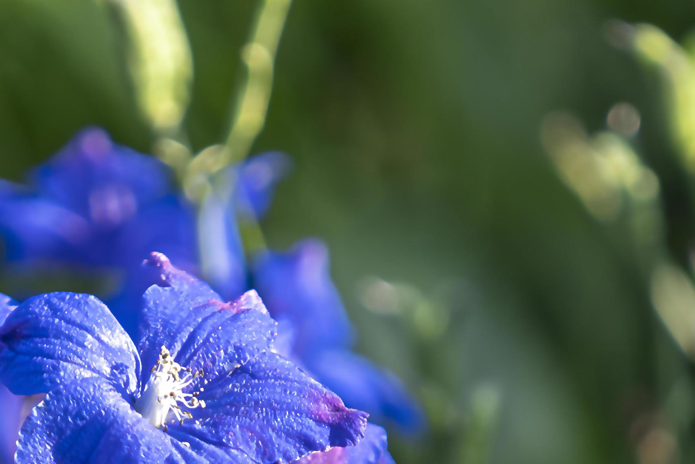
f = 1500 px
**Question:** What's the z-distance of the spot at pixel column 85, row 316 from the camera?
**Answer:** 162 mm from the camera.

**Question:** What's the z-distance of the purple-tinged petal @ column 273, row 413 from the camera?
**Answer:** 163 mm from the camera.

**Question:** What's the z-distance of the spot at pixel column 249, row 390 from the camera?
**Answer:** 167 mm from the camera.

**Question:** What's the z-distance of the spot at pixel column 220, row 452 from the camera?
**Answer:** 161 mm from the camera.

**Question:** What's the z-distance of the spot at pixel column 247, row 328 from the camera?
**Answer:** 170 mm from the camera.

